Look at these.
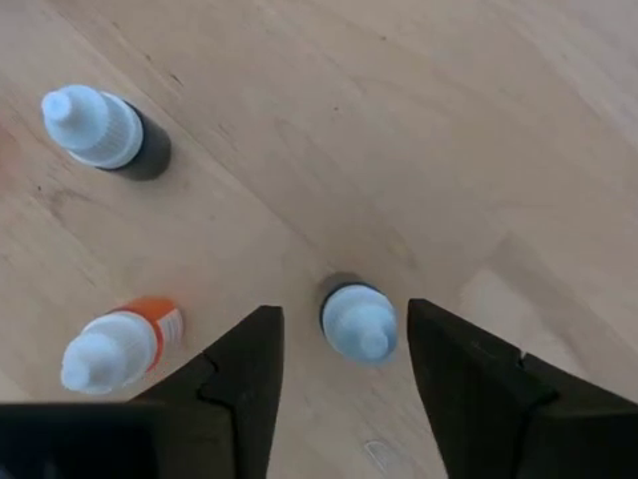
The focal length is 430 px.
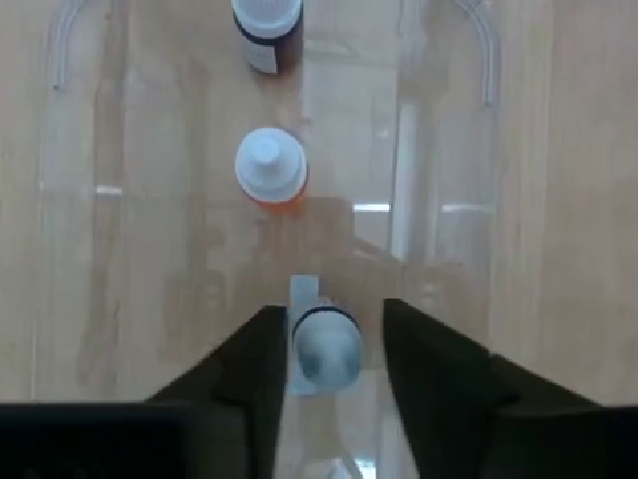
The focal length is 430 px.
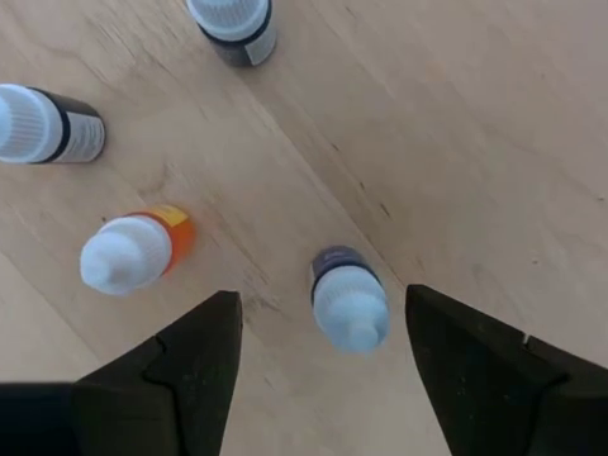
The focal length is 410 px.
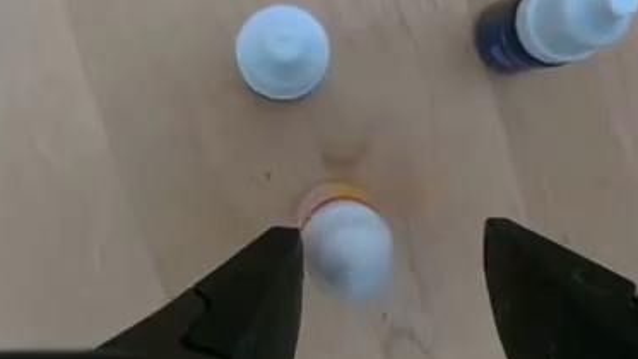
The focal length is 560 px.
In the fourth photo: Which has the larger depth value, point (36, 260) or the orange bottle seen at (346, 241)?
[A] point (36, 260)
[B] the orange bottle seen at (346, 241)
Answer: [A]
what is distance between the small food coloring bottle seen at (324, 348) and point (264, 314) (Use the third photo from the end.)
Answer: 19 millimetres
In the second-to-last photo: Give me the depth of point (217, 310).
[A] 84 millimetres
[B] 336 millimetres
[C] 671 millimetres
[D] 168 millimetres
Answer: [A]
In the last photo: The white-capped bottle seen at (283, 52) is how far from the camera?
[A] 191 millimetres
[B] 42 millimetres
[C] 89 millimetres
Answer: [C]
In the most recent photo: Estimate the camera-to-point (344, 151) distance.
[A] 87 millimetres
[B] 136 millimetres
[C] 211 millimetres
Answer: [B]
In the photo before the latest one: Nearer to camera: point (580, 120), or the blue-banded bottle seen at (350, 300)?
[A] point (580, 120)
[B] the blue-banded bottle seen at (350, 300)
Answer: [B]
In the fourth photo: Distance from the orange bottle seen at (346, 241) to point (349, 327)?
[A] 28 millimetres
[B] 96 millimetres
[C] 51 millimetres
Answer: [C]
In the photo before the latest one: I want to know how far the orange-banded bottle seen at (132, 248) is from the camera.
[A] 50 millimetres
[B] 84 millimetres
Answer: [B]
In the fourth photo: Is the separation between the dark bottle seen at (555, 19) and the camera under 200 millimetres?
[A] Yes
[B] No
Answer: [A]
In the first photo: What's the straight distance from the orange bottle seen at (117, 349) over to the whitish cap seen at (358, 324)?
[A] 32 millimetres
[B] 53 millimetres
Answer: [B]
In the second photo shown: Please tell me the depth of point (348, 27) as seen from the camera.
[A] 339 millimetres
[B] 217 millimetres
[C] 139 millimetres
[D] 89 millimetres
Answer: [C]
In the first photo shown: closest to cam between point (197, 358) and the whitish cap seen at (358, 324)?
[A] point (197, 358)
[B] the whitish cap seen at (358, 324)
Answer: [A]
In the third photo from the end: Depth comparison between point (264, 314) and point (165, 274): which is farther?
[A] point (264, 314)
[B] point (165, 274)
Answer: [B]
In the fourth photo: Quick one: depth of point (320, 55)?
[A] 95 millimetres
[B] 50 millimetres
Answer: [A]
